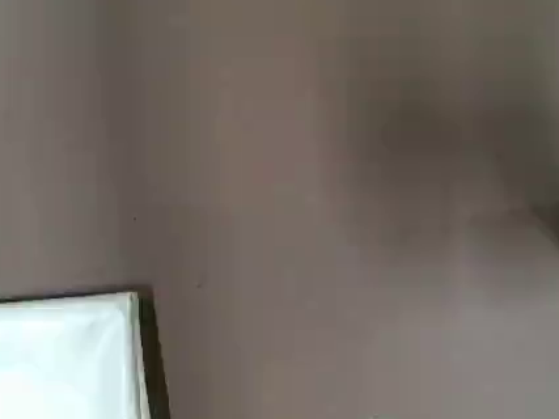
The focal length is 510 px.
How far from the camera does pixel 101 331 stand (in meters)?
0.537

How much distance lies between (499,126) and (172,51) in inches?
14.15

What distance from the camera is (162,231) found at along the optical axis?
1.798ft

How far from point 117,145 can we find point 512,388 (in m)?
0.510

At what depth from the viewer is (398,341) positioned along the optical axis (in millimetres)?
556

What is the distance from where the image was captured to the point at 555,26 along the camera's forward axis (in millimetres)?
565

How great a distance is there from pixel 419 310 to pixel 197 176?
0.284 metres

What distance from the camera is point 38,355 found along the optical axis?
1.764 feet

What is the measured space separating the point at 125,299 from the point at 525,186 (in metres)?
0.449

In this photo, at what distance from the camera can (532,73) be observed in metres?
0.564

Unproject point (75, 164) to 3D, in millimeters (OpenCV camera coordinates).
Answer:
(-222, -49, 544)

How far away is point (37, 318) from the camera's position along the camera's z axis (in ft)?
1.762

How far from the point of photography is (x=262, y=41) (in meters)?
0.553

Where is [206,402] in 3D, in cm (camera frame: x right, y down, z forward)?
(-8.2, 21.6, 54.8)

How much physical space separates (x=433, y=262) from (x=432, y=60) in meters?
0.216

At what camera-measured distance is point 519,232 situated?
562 millimetres

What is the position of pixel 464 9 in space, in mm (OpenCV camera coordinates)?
(194, -210, 561)

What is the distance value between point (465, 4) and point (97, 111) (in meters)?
0.408
